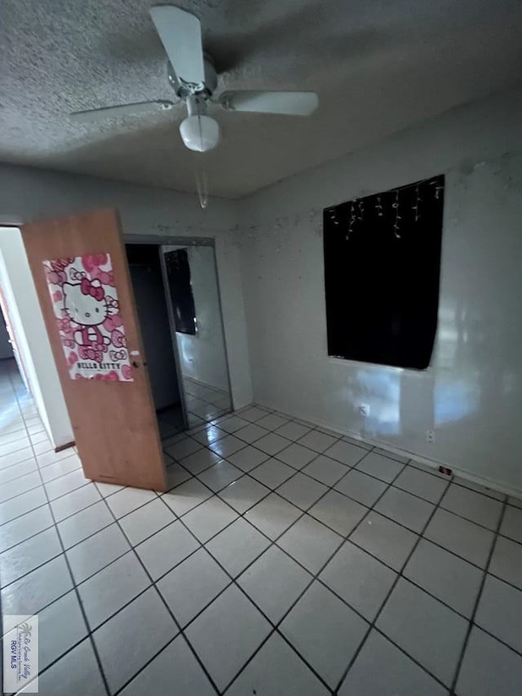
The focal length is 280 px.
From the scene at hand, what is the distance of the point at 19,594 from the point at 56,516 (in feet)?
1.73

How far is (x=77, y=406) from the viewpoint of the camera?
2.17 meters

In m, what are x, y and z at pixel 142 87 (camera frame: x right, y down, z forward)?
(-0.55, -1.20, 1.31)

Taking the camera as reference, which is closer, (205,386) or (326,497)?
(326,497)

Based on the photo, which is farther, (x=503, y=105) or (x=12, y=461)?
(x=12, y=461)

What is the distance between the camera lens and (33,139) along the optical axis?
5.39 ft

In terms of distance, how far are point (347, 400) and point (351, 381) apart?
189 millimetres

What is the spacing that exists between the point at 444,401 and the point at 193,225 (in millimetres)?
2713

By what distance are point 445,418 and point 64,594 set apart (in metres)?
2.53

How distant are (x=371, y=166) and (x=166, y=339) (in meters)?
2.59

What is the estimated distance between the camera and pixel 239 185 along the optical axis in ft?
8.82

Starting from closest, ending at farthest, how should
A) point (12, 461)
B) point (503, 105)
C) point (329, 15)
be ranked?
point (329, 15)
point (503, 105)
point (12, 461)

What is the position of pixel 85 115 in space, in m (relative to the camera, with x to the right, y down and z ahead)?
(-0.70, -0.93, 1.13)

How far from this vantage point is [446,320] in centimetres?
192

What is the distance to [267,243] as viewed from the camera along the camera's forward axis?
2891 millimetres

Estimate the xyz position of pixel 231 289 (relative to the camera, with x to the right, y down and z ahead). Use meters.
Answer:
(-0.34, -0.67, 3.21)

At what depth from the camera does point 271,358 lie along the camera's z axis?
127 inches

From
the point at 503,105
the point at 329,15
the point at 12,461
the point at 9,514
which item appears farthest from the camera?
the point at 12,461

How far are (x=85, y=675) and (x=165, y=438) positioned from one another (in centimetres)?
182

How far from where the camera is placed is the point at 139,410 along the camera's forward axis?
2010mm

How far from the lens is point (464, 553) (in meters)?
1.50

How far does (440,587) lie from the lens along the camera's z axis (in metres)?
1.35

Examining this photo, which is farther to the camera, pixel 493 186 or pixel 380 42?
pixel 493 186
